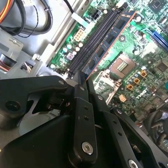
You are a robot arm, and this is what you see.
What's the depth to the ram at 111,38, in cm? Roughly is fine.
About 14 cm.
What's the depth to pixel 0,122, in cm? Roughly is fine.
About 6 cm.
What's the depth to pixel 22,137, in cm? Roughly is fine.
About 6 cm.
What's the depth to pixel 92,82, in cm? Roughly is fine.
About 15 cm.
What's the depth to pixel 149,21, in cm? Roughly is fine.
About 24 cm.
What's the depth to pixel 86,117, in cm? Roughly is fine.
About 8 cm.
